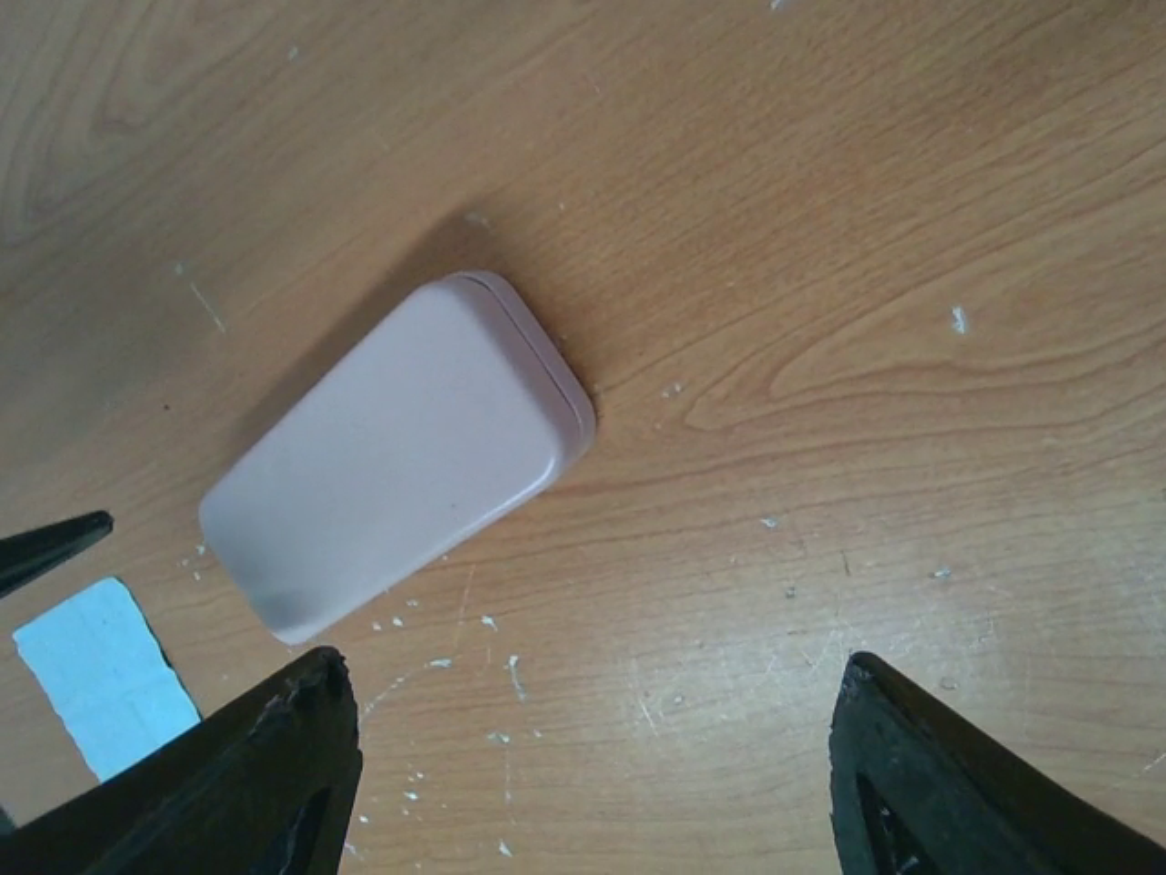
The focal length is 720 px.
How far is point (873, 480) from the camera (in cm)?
19.4
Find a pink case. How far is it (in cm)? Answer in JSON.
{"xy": [456, 411], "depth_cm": 20.9}
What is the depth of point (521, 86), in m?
0.203
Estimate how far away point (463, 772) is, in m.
0.299
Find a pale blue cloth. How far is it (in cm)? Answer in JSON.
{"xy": [92, 648], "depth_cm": 40.0}
